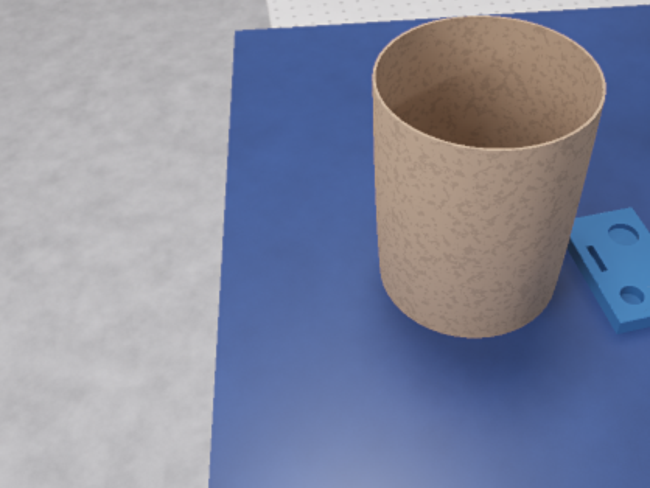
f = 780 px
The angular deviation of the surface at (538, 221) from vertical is 1°.
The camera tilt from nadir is 43°.
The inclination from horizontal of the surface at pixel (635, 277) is 0°.
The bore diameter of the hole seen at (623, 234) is 1.8 centimetres.
